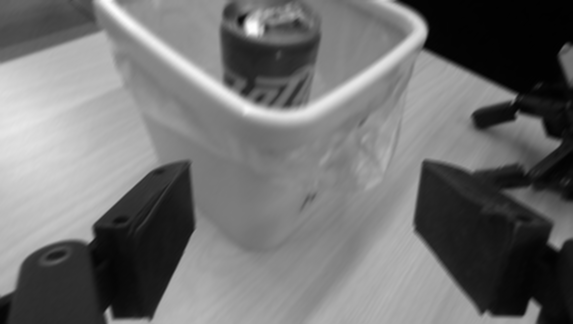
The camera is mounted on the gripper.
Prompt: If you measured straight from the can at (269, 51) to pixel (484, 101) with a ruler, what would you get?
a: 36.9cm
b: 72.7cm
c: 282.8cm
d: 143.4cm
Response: a: 36.9cm

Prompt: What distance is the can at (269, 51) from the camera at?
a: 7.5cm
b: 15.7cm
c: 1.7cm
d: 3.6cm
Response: b: 15.7cm

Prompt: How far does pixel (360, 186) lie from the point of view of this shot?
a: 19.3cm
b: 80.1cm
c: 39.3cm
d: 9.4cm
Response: a: 19.3cm

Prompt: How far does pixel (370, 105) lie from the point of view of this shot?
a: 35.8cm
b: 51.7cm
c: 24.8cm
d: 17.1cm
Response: d: 17.1cm

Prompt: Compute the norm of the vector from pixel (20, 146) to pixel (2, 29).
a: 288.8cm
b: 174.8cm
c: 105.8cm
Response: b: 174.8cm

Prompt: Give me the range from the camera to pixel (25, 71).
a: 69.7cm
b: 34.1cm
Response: b: 34.1cm

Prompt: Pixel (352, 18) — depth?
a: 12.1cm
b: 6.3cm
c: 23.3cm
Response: c: 23.3cm

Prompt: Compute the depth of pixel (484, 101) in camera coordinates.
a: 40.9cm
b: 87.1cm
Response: a: 40.9cm

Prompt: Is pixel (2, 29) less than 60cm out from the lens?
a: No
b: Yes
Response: a: No

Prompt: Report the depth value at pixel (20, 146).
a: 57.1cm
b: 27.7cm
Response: b: 27.7cm

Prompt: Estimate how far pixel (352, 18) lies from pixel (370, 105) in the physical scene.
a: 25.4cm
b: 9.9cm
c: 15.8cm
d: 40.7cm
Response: b: 9.9cm

